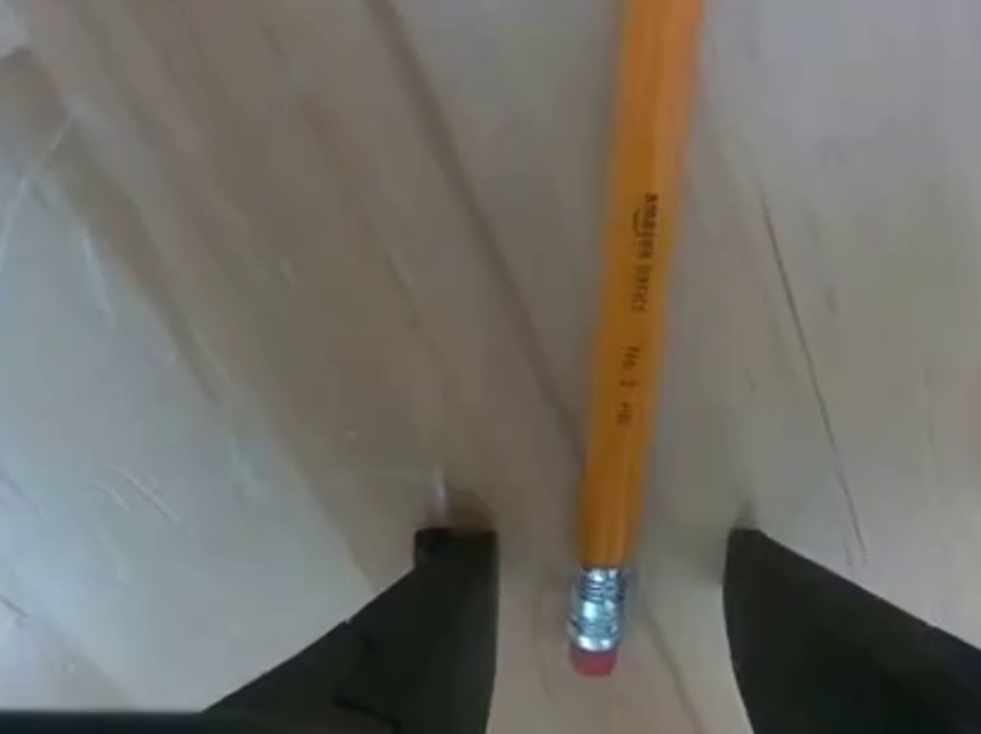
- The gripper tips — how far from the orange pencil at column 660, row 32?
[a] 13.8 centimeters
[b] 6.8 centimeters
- [b] 6.8 centimeters
